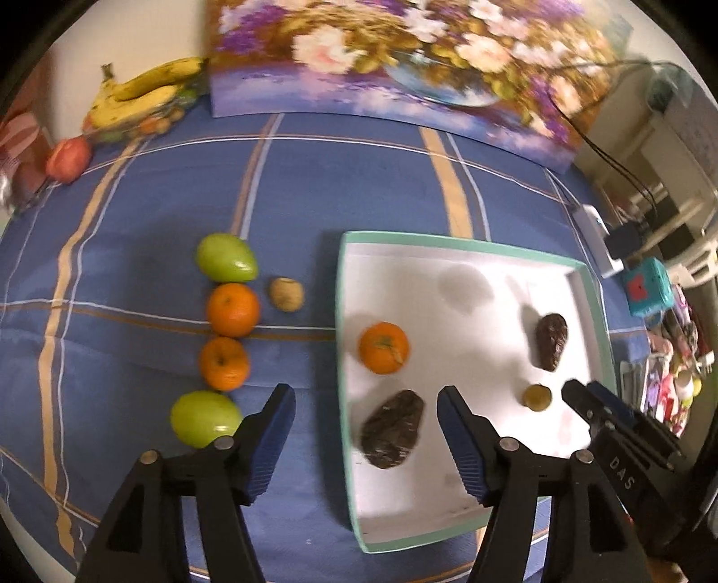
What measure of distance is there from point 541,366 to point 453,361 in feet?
0.314

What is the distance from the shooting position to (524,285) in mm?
251

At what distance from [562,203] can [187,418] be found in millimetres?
528

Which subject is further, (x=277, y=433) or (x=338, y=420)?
(x=338, y=420)

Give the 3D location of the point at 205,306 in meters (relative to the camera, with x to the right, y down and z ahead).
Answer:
(-0.124, -0.006, 0.192)

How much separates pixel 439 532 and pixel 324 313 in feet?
0.620

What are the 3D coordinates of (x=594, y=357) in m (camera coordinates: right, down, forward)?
(0.271, 0.050, 0.236)

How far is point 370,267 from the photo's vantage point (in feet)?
0.733

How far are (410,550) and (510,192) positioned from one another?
404 mm

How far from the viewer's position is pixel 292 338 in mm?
197

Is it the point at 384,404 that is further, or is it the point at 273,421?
the point at 384,404

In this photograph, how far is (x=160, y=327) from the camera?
0.179 metres

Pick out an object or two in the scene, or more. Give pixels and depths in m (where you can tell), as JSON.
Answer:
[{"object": "small brown fruit", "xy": [537, 397], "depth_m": 0.193}, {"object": "red apple", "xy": [69, 159]}]

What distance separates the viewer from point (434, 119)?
30.6 centimetres

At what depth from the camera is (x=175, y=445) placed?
0.153 m

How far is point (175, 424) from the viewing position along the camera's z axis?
0.443 feet

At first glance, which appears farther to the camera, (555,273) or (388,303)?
(555,273)

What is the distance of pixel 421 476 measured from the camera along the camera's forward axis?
17.8 centimetres
